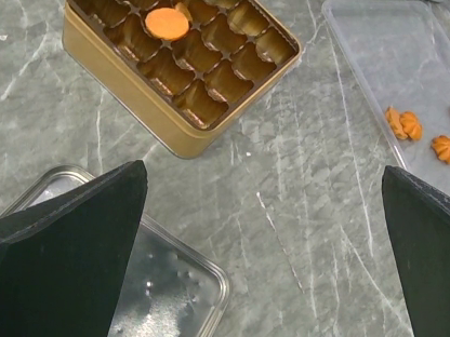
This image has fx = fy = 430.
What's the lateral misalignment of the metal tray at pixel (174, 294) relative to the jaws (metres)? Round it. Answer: 0.08 left
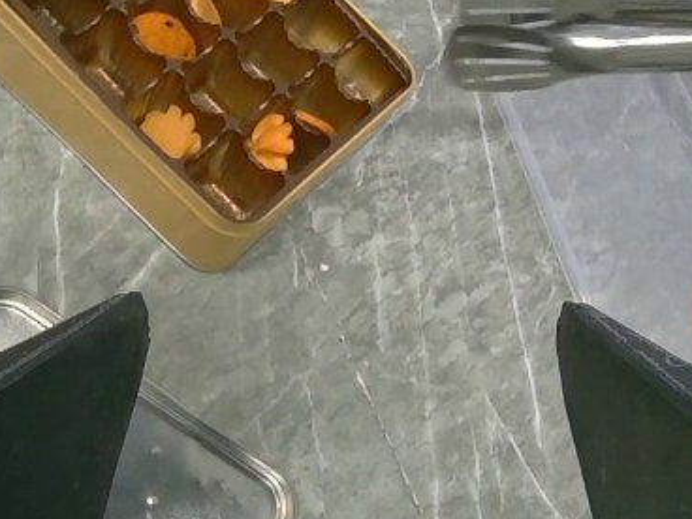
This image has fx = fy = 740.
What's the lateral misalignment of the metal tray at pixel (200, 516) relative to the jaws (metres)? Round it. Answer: 0.08 left
